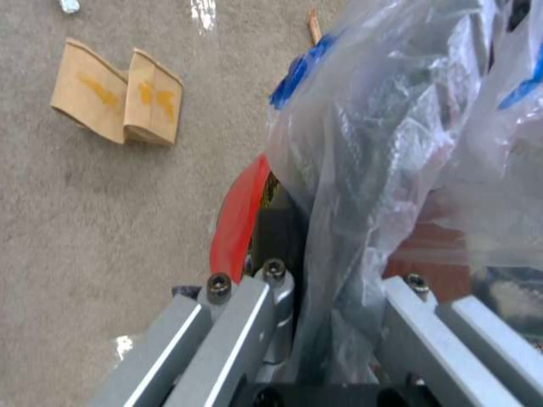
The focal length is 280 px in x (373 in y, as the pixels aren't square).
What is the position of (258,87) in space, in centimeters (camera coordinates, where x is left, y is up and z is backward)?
(2.2, 14.6, -47.0)

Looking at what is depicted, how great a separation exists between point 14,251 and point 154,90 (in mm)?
238

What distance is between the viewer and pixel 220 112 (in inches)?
17.61

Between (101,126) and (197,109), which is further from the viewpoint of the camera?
(197,109)

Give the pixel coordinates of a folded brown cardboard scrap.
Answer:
[118,93]

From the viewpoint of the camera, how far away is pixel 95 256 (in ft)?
1.235

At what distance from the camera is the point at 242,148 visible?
45.1 centimetres

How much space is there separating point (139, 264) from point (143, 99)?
171 mm

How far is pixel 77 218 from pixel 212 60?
0.878 feet

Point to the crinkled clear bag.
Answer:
[396,146]

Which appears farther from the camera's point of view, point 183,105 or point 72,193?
point 183,105

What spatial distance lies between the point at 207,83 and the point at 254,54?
0.302 feet

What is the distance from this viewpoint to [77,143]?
1.268 feet

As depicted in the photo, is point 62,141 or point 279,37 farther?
point 279,37

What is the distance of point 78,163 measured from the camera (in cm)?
38.4

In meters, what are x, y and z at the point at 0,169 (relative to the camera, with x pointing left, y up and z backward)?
(0.355, 0.032, -0.358)

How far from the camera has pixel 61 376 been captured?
35.0 centimetres

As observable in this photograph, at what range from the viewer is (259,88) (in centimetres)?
47.0

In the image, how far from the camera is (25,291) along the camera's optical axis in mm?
350
